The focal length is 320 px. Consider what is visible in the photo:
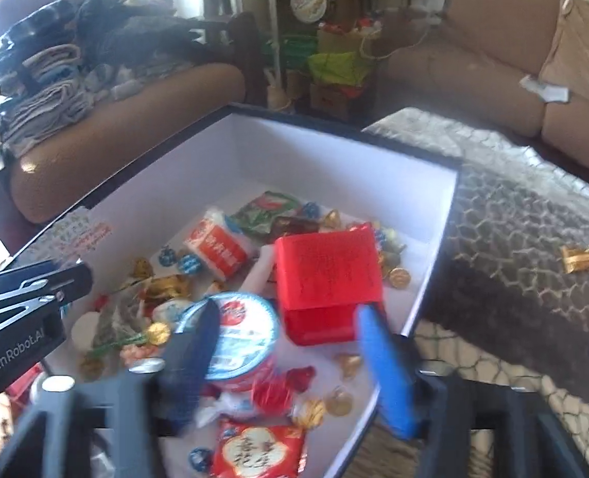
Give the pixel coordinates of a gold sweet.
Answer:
(581, 258)

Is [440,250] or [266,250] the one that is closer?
[440,250]

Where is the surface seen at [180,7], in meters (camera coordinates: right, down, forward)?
(-0.495, -1.000, 1.042)

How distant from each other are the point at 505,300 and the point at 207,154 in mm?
387

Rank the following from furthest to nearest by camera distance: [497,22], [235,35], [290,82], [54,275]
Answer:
[290,82]
[497,22]
[235,35]
[54,275]

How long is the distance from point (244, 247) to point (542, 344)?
13.00 inches

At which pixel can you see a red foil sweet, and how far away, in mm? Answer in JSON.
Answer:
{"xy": [277, 391], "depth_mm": 206}

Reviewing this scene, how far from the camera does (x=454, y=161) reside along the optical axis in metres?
0.268

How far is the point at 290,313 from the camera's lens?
0.229 meters

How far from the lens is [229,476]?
17.0 cm

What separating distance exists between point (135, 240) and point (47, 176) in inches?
16.73

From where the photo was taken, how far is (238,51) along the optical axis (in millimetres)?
803

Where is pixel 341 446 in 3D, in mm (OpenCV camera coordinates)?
(36, 159, 203)

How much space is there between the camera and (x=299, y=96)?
61.08 inches

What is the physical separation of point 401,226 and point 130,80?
806 mm

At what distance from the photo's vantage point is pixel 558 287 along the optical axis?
0.947ft

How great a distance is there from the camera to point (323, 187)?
1.228 ft

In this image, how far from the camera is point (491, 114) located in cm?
85.8

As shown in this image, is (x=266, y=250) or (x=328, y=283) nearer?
(x=328, y=283)
